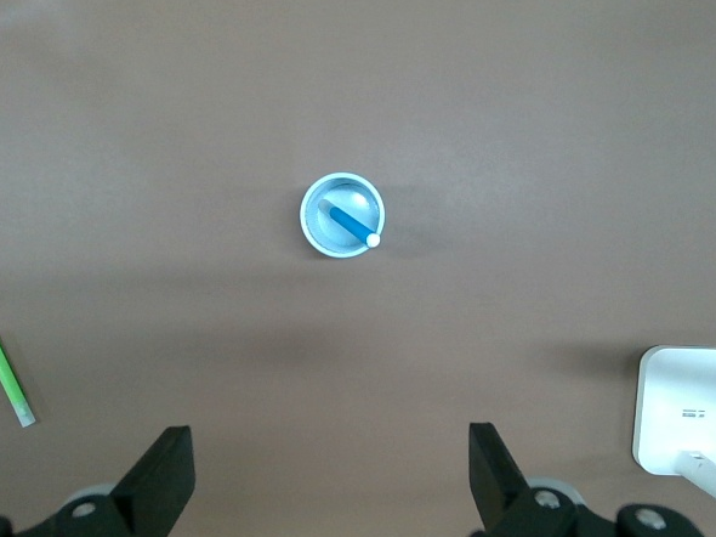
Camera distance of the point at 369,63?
57.4 centimeters

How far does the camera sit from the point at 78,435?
63.2 centimeters

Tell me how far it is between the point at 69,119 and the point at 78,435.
41.5 centimeters

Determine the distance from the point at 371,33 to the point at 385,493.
59.4 centimeters

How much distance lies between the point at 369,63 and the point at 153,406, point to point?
52.4 centimeters

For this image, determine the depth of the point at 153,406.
62.6 centimeters

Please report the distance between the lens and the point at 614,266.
59.2 centimeters

